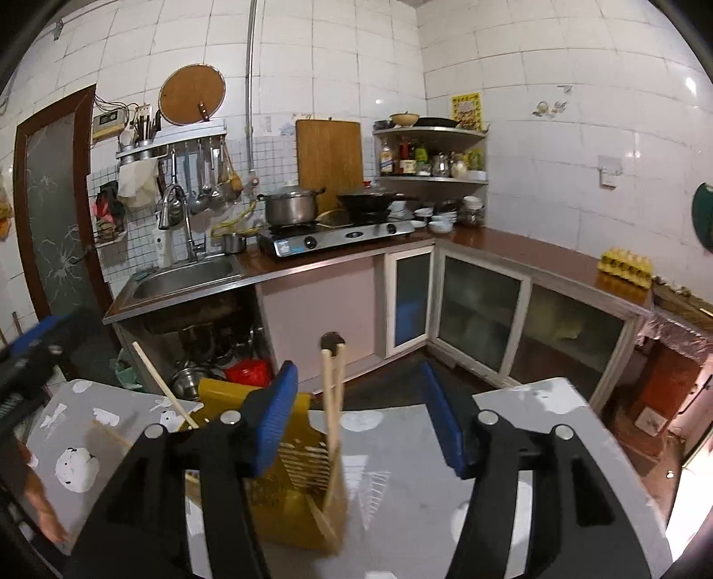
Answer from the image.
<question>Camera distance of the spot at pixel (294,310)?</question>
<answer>1.118 m.</answer>
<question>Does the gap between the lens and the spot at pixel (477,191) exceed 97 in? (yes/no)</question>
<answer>No.</answer>
